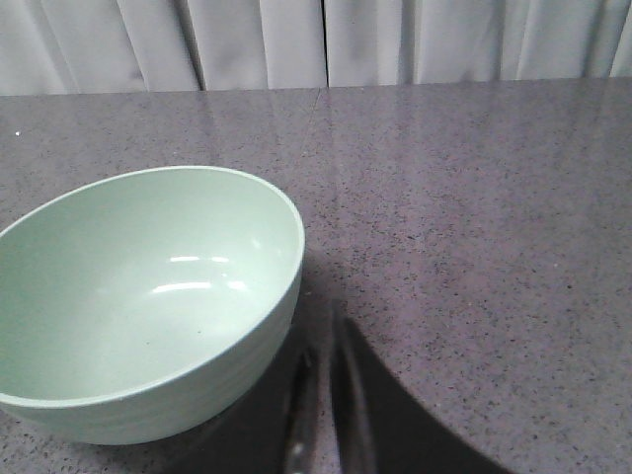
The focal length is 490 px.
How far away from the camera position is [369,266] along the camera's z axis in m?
0.404

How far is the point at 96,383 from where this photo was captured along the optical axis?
0.312 meters

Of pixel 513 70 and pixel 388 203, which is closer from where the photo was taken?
pixel 388 203

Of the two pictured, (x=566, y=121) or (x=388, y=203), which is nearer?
(x=388, y=203)

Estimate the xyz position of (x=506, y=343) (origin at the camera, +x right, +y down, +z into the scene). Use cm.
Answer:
(13.0, 7.9, 33.0)

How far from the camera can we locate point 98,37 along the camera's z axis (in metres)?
0.725

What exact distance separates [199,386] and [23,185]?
45.9 cm

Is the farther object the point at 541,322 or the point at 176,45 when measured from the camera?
the point at 176,45

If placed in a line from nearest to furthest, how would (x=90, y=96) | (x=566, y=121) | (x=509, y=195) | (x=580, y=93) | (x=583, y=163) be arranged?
(x=509, y=195) → (x=583, y=163) → (x=566, y=121) → (x=580, y=93) → (x=90, y=96)

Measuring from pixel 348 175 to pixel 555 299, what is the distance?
0.242 m

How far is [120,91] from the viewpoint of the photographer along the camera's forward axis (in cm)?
77.7

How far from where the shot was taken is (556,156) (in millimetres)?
516

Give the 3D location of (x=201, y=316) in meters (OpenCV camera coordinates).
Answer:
(-0.082, 0.067, 0.359)

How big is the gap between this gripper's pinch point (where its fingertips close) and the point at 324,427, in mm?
198

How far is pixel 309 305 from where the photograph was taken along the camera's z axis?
37.3 centimetres

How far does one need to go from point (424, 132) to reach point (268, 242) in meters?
0.320

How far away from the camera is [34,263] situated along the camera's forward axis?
0.325 m

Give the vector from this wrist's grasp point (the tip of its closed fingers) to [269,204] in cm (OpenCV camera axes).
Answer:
(-3.3, -4.6, 21.5)

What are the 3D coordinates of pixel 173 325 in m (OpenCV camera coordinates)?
(-0.101, 0.072, 0.354)

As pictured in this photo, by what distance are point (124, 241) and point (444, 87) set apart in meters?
0.504

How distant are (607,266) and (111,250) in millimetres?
379

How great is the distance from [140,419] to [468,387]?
195 millimetres

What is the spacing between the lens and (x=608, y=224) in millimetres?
420

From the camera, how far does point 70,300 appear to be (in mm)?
341

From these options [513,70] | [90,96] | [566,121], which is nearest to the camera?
[566,121]

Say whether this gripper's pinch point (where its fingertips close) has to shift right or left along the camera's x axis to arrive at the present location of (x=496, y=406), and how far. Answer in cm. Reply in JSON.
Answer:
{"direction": "right", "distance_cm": 10.7}

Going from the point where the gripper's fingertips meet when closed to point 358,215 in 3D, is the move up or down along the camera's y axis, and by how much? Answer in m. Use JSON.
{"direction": "up", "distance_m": 0.041}
